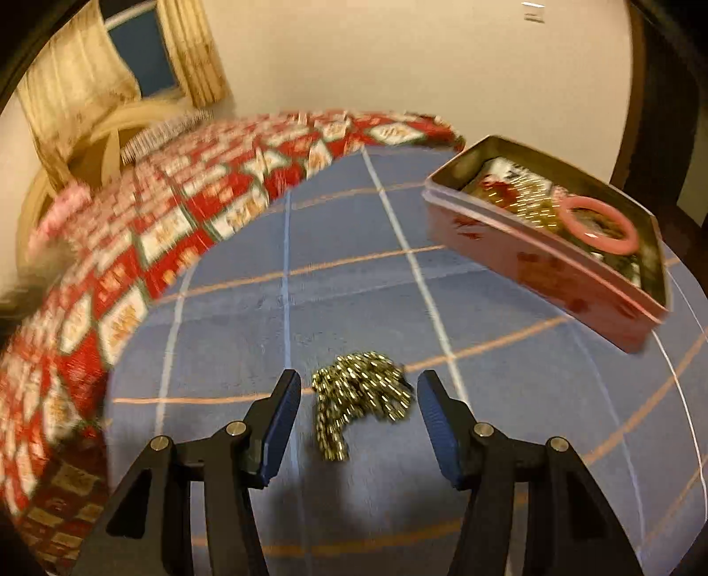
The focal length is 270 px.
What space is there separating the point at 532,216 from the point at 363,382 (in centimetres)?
17.8

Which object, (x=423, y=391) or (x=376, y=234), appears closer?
(x=423, y=391)

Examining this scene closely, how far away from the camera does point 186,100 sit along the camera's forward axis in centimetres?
122.5

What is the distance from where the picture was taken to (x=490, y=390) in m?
0.127

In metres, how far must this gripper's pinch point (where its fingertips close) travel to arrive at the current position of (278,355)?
0.057

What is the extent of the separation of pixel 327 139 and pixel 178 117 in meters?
1.600

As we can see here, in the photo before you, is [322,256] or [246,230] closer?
[322,256]

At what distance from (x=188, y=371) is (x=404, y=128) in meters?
0.475

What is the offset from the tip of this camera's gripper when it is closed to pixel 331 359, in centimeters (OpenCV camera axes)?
(-1.5, -0.6, 2.3)

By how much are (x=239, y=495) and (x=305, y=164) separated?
36.1cm

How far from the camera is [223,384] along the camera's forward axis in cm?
14.7

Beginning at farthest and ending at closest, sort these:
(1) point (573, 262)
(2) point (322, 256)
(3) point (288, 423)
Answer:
(2) point (322, 256) → (1) point (573, 262) → (3) point (288, 423)

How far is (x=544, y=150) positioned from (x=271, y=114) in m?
1.152

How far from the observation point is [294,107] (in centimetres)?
162.6

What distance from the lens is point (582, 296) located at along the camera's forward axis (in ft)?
0.421

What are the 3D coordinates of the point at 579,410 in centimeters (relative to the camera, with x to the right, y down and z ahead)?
(12.5, 5.9, 10.6)

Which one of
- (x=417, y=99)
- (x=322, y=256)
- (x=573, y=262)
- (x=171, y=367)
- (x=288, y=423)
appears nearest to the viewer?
(x=288, y=423)

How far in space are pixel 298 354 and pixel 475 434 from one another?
112mm

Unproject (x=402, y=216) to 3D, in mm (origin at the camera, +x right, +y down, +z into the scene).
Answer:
(39, -76, 222)

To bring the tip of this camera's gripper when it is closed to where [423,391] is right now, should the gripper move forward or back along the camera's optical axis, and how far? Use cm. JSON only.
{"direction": "back", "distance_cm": 2.1}

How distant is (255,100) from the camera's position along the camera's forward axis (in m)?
1.614

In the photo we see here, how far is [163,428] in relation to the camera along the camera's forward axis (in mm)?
126

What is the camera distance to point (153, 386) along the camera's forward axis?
0.144 meters

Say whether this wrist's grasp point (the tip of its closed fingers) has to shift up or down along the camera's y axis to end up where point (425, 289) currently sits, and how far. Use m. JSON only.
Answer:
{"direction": "up", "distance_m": 0.047}

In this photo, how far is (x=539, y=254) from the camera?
139 mm

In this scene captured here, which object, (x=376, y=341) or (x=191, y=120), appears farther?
(x=191, y=120)

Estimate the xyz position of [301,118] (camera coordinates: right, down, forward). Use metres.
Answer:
(-0.135, -0.452, 0.539)
